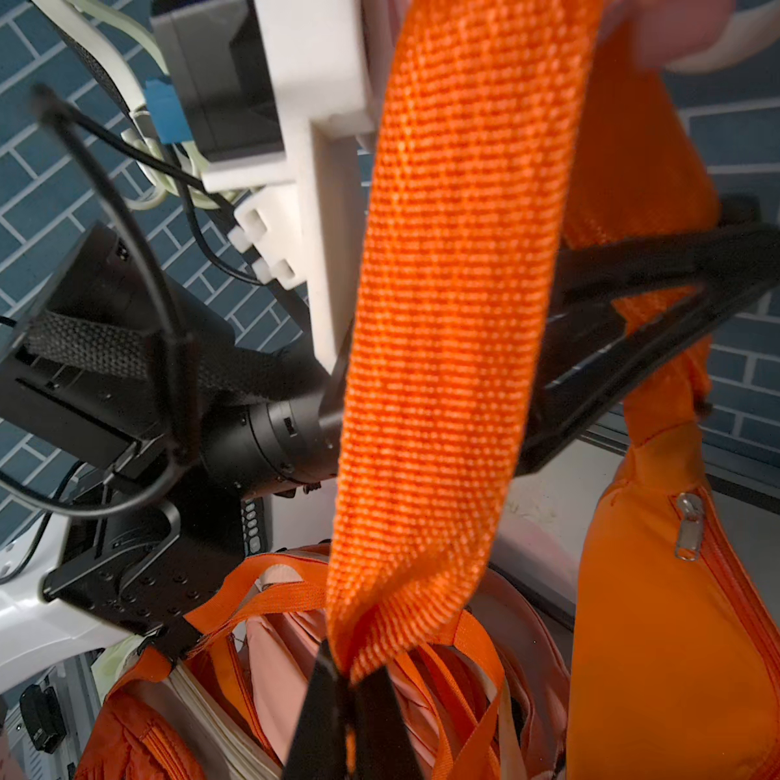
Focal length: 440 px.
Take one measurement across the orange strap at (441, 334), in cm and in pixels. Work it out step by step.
True span ≈ 2.9 cm
Opposite edges: (356, 319), (536, 352)
Span in pixels = sqrt((536 - 356)^2 + (352 - 319)^2) = 183 px
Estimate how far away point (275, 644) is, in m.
0.41
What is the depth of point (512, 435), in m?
0.07
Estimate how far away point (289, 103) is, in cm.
10.0
